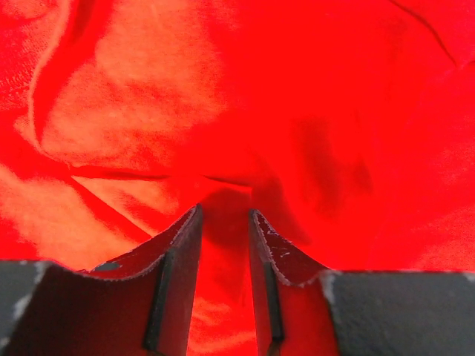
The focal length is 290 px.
find the forward offset of the red cloth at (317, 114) from the fingertips along the tool axis
In centimeters, please. No need to be exact.
Approx. 3 cm
How far across, left or right, is the red cloth from the jaws? In centimeters, please. No need to be exact.
Right 4 cm
